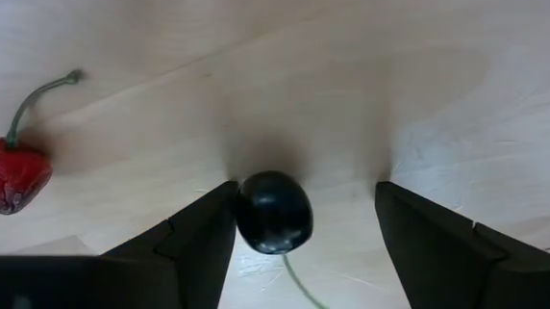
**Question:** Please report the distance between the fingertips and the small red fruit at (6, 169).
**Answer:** approx 8.7 cm

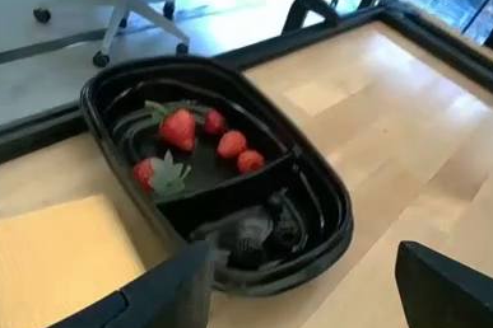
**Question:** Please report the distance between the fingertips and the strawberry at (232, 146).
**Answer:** approx 26.9 cm

